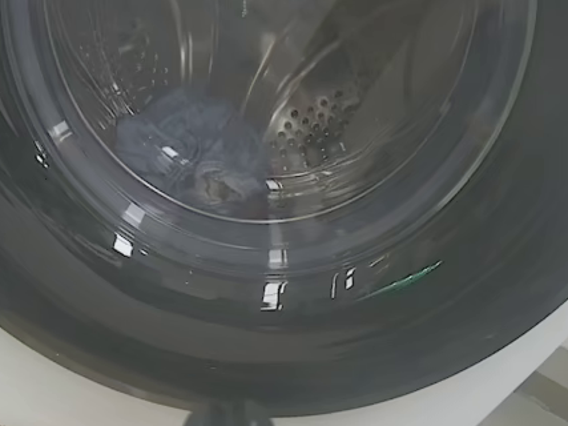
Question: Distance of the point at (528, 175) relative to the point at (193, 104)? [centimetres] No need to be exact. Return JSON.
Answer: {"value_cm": 21}

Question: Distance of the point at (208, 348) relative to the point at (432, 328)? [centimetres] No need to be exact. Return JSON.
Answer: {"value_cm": 15}

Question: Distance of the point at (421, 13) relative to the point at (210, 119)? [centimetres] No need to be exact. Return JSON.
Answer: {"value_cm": 14}

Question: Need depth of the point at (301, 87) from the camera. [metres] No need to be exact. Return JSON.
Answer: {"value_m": 0.43}

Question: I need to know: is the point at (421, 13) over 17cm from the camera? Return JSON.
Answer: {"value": true}

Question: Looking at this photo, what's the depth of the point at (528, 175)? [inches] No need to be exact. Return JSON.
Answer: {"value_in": 16}

